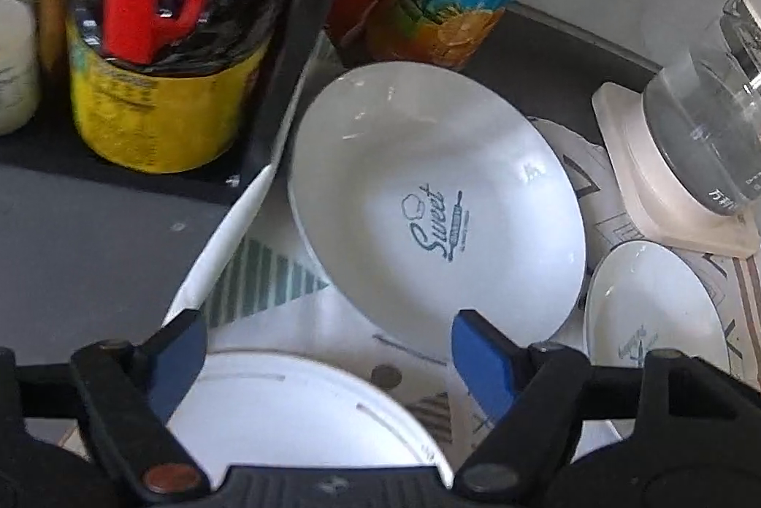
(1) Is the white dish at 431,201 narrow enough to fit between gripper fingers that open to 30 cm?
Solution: Yep
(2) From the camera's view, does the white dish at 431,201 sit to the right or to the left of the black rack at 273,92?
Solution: right
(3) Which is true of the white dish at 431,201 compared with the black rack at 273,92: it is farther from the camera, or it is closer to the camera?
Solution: farther
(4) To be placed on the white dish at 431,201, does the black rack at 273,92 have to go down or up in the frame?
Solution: down
